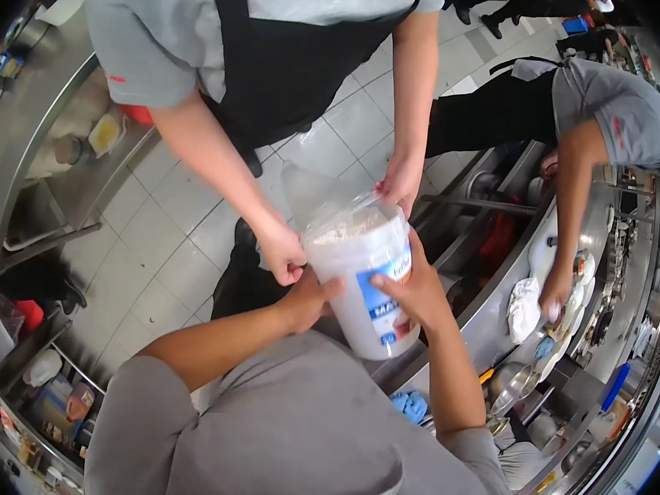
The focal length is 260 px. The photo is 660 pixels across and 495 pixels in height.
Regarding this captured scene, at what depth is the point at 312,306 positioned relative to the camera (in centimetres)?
36.9

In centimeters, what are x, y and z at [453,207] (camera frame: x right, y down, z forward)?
(67.2, -22.1, 126.0)

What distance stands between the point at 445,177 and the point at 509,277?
3.310ft

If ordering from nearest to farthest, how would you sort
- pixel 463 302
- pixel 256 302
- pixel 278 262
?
pixel 278 262 < pixel 256 302 < pixel 463 302

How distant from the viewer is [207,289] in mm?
1214

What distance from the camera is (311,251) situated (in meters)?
0.368

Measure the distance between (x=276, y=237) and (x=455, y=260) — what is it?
85.2cm

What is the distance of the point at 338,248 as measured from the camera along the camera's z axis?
1.079 feet

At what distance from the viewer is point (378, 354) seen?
39.8cm

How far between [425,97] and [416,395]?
712 mm

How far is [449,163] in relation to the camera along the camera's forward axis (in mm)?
1449

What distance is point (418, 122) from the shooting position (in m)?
0.330

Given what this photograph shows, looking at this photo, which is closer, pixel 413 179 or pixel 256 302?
pixel 413 179

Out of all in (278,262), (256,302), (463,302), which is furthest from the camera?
(463,302)

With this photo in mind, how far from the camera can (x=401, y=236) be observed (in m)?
0.341

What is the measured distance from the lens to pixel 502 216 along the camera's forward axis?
964mm

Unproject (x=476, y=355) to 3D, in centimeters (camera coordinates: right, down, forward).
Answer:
(47.8, 35.0, 67.4)

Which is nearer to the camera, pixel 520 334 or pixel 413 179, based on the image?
pixel 413 179

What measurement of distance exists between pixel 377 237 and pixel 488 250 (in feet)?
2.907

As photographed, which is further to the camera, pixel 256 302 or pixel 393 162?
pixel 256 302

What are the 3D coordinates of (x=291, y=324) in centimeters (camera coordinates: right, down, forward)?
(-5.9, 11.7, 37.3)

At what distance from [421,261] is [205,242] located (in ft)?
3.759

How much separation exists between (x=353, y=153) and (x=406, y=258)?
41.26 inches
